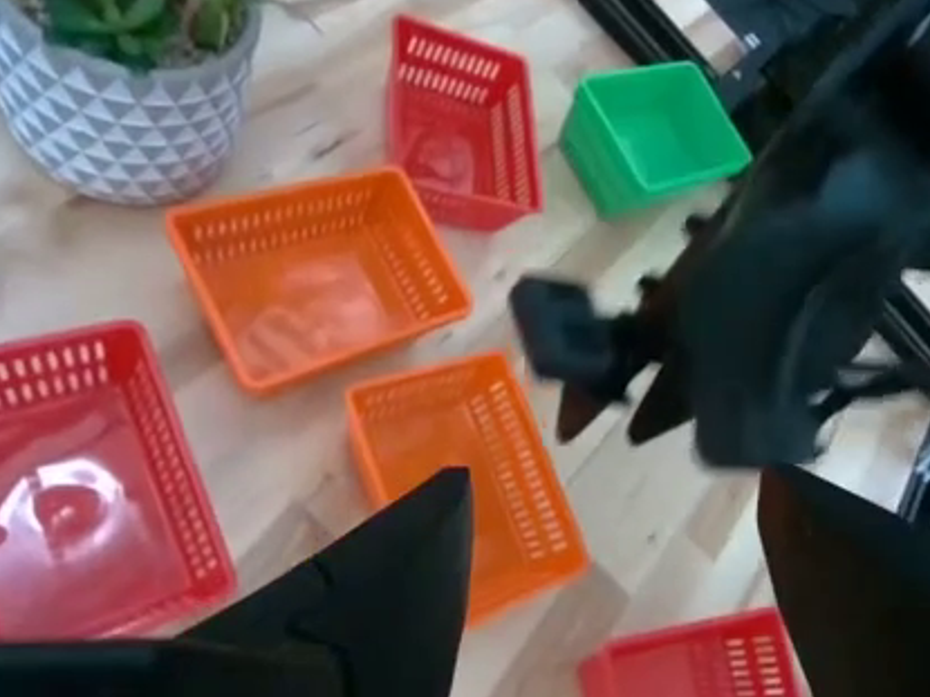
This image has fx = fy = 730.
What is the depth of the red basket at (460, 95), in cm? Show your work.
Real size ~ 15.5 cm
Opposite edges: (465, 36), (465, 227)
Apparent size = 227 - 36 = 191 px
Distance from the camera = focal length * real size / apparent size = 730 * 15.5 / 191 = 59.2 cm
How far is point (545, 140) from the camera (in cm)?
66.1
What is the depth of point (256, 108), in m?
0.523
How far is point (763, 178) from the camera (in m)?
0.245
